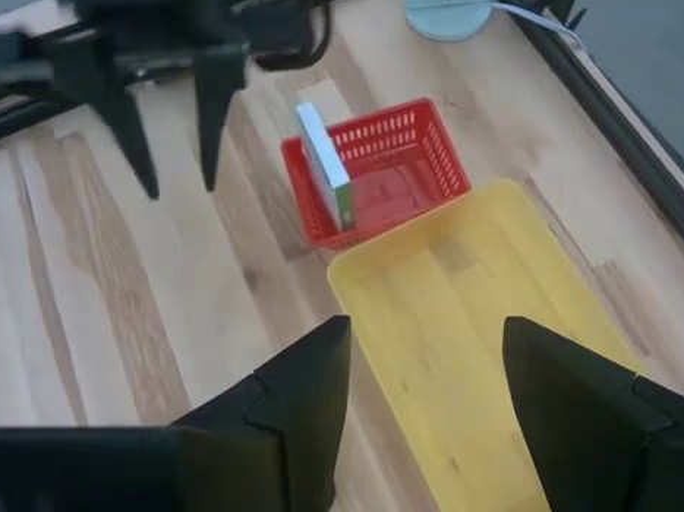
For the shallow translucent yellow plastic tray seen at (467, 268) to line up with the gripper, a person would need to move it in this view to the left.
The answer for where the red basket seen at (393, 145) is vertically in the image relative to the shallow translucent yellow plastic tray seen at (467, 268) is up.
